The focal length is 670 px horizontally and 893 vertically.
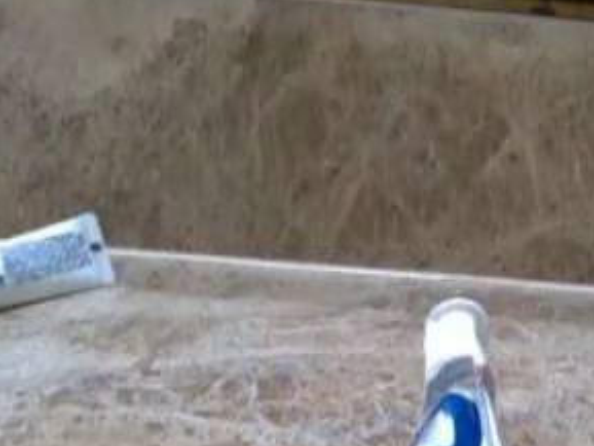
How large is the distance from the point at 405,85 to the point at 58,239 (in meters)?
0.204

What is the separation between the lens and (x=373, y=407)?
0.290m

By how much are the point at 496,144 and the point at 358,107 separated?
3.33 inches

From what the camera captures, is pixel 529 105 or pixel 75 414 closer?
pixel 75 414

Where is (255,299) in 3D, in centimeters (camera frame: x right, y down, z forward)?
(-2.2, 3.3, 38.6)

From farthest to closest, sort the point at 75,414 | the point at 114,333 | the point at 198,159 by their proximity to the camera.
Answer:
the point at 198,159, the point at 114,333, the point at 75,414

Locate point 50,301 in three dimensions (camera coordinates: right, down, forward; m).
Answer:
(-0.130, 0.033, 0.384)

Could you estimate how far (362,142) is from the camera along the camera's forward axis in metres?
0.410

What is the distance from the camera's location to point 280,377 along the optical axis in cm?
31.4

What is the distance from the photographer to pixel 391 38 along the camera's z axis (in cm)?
39.8

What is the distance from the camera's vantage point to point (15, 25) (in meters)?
0.429

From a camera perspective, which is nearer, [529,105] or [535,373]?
[535,373]

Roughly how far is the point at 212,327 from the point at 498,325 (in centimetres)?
15.4

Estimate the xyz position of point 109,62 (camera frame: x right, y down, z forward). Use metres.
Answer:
(-0.106, -0.068, 0.425)

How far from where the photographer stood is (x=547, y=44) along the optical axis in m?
0.385

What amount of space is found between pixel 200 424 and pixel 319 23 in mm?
198

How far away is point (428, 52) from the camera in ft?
1.299

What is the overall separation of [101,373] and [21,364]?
0.037 m

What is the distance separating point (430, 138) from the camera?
1.326ft

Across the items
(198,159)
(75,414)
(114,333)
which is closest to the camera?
(75,414)

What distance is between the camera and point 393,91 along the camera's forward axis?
0.403 m

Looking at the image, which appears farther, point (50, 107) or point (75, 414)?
point (50, 107)

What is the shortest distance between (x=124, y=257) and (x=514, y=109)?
0.808ft
